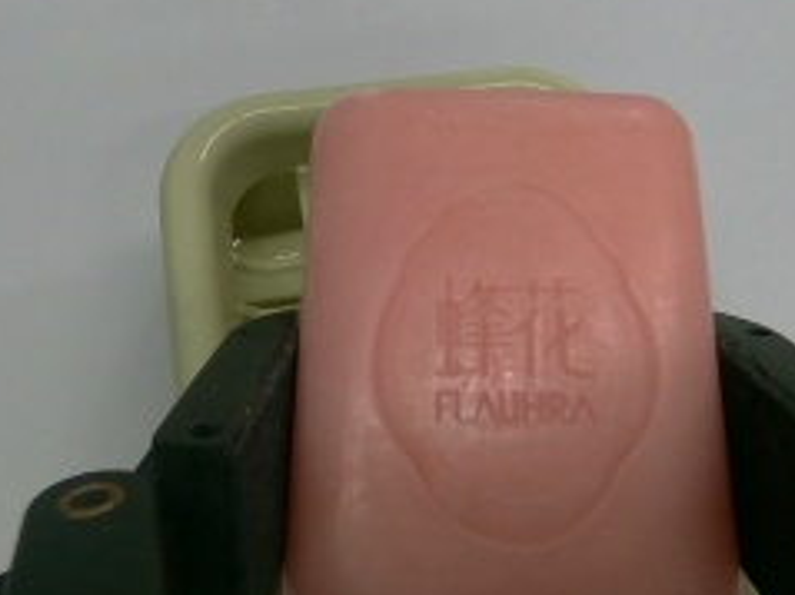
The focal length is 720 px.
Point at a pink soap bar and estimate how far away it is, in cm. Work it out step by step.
Location: (513, 546)
Opposite edges: (301, 397), (716, 397)
Span in pixels = 716 − 301 = 415 px
True span ≈ 4.8 cm
Distance from the camera = focal length × true span / span in pixels = 720 × 4.8 / 415 = 8.3 cm
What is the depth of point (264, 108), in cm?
12.6
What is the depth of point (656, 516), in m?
0.079
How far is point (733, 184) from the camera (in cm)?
17.1
